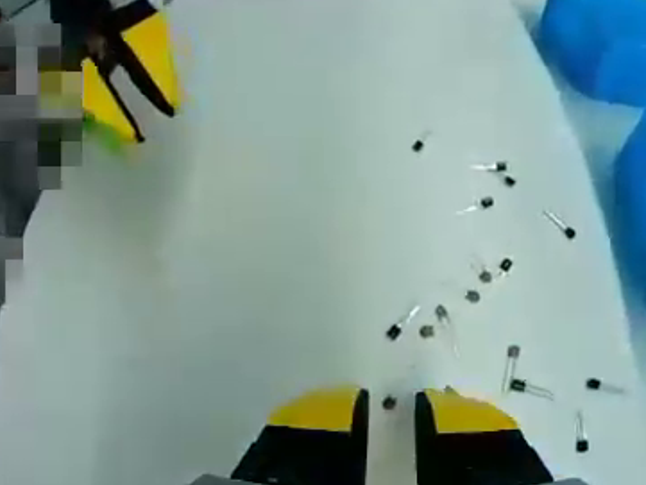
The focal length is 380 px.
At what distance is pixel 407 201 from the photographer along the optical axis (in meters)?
0.168

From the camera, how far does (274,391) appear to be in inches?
5.34

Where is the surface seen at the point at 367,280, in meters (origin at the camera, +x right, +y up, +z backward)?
(0.018, -0.015, -0.153)

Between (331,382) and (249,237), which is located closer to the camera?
(331,382)

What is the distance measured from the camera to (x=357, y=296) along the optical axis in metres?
0.150

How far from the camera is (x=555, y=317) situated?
0.440 ft

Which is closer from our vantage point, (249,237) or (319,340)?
(319,340)

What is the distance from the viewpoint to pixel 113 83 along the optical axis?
0.802ft

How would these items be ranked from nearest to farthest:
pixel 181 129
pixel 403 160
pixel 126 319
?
1. pixel 126 319
2. pixel 403 160
3. pixel 181 129

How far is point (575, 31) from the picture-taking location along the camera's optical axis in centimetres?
18.5

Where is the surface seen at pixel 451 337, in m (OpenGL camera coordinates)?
(0.049, -0.038, -0.137)

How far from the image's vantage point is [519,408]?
12.0 centimetres

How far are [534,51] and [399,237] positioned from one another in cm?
19.3

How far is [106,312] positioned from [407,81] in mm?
208

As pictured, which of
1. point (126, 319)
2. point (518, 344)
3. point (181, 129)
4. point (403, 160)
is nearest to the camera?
point (518, 344)

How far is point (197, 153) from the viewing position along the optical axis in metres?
0.196

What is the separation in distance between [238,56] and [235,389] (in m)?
0.212

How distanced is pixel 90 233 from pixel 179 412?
4.25 inches

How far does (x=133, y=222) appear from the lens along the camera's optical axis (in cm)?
17.8

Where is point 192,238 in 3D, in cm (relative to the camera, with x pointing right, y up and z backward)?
(-6.2, 0.1, -17.0)

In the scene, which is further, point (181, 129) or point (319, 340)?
point (181, 129)

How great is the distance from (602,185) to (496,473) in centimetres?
17.1

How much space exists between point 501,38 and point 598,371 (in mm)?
238
